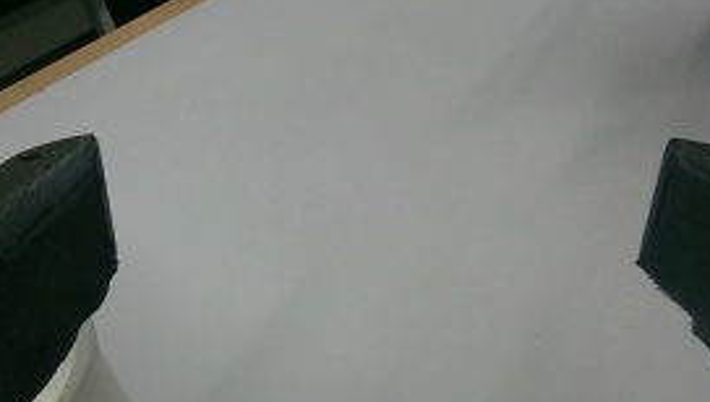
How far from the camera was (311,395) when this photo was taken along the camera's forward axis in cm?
19.3

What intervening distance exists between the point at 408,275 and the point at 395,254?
1.3 centimetres

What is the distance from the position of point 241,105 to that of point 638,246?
24.0 centimetres

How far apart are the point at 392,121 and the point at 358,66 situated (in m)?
0.07

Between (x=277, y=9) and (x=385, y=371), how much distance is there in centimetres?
36.4

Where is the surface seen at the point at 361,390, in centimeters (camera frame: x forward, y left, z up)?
(19.2, -0.2, -6.3)

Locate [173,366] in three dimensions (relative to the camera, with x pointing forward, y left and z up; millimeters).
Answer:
(210, 68, -62)

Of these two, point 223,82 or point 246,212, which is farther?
point 223,82

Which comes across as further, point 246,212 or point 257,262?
point 246,212

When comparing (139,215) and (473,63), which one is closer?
(139,215)

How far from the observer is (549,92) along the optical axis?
1.028ft

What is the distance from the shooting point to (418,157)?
0.29 metres

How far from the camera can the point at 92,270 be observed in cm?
8.4

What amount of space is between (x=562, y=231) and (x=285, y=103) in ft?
0.62

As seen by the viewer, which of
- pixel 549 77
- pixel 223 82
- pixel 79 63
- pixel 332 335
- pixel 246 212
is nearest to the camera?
pixel 332 335

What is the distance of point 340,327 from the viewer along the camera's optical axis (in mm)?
213

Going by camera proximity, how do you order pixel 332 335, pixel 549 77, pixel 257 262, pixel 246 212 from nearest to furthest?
pixel 332 335 < pixel 257 262 < pixel 246 212 < pixel 549 77

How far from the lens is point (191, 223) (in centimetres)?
27.3

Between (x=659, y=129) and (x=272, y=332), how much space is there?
20.6 cm

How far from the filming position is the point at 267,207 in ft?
0.90

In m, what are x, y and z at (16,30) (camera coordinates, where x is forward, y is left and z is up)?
(1.634, 1.010, 0.511)

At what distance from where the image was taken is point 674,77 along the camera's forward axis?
306mm

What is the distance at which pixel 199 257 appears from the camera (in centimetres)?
25.4
